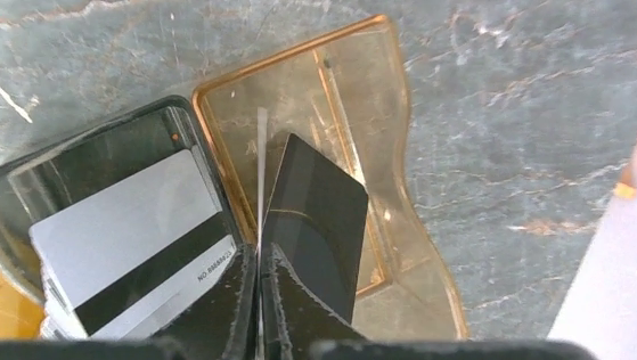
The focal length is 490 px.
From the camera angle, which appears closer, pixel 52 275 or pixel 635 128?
pixel 52 275

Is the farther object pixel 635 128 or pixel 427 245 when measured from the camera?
pixel 635 128

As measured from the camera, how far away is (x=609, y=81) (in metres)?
0.316

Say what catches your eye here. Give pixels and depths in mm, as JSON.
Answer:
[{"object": "orange tray", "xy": [376, 95], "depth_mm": 265}, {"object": "thin card", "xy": [259, 156], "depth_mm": 251}]

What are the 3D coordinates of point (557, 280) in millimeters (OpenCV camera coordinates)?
(158, 68, 345)

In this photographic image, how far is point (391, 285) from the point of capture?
29.9 centimetres

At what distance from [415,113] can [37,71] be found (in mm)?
189

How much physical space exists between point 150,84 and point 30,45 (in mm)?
53

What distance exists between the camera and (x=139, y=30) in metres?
0.216

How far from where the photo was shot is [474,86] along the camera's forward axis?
0.931 feet

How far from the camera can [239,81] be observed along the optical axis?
0.237 m

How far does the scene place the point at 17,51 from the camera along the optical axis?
20.0 cm

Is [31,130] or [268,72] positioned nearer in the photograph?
[31,130]

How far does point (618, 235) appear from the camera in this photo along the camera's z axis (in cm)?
35.5

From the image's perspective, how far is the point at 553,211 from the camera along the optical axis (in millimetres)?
327

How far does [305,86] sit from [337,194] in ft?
0.189

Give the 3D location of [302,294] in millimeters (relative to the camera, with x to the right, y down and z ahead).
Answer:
(-4, 24, 102)

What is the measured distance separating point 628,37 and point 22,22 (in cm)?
32.7
